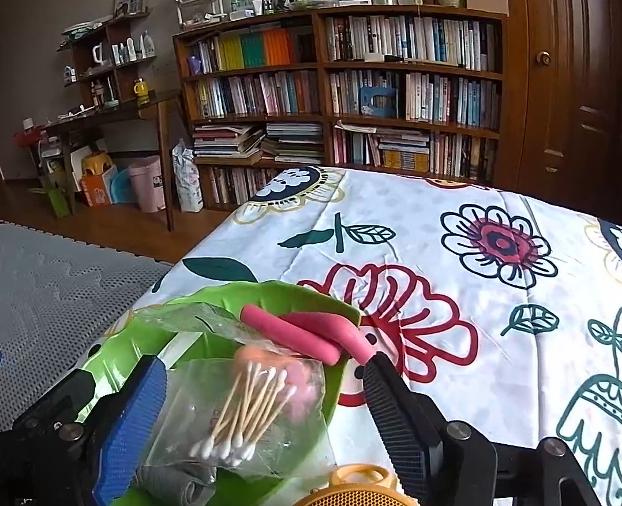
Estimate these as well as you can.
distance from point [233, 27] to point [176, 148] in m?
0.76 m

distance from point [438, 104] to point [510, 34] in m?
0.51 m

distance from point [296, 31] to point [180, 356] in m?
1.61 m

